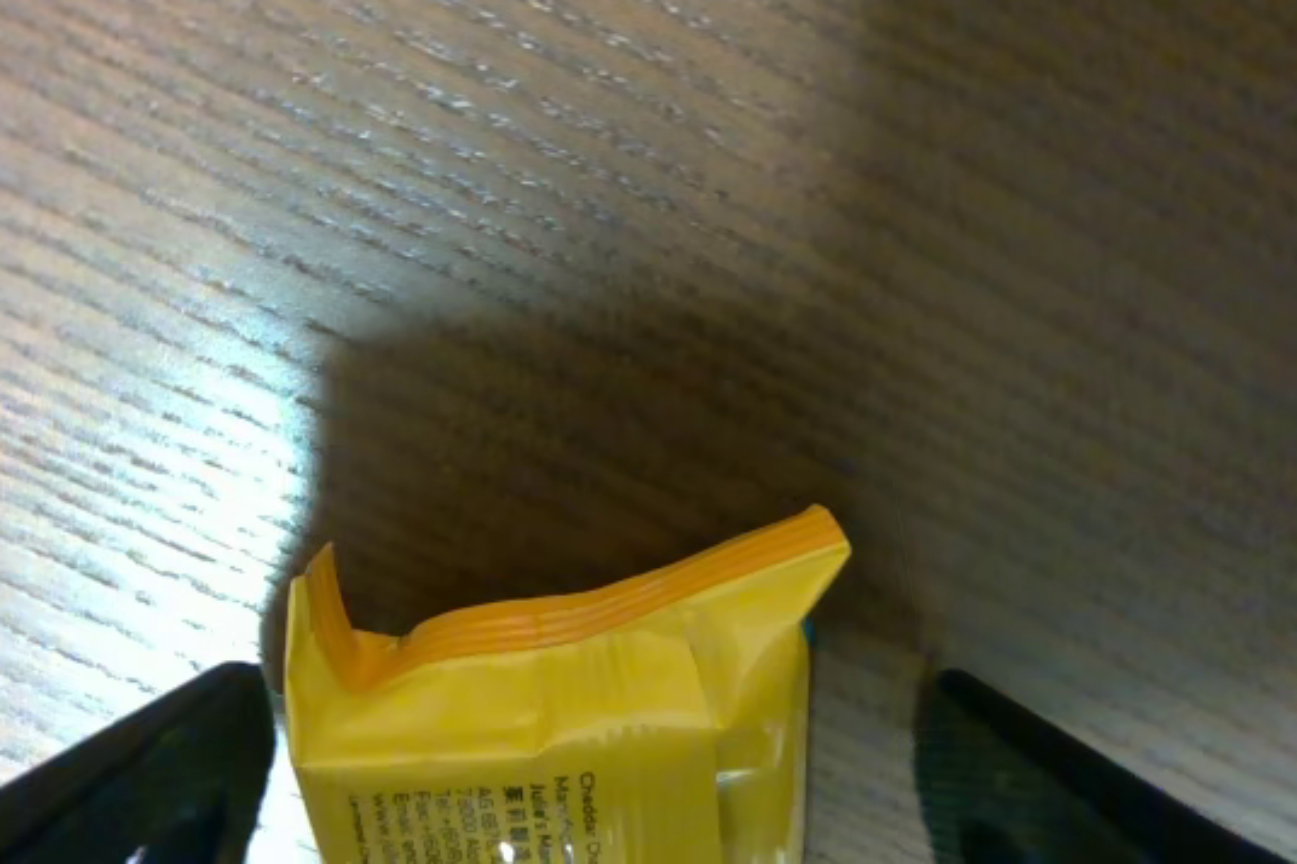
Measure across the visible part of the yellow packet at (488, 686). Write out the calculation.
Real span ≈ 5.0 cm
Edge pixels: (286, 686), (806, 686)
Apparent span = 806 − 286 = 520 px
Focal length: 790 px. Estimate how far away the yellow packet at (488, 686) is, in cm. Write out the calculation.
Distance = focal length × real span / apparent span = 790 × 5.0 / 520 = 7.6 cm
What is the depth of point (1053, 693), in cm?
9.6
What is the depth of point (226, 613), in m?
0.10
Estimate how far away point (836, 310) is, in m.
0.09
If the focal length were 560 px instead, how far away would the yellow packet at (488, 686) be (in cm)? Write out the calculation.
Distance = focal length × real span / apparent span = 560 × 5.0 / 520 = 5.4 cm
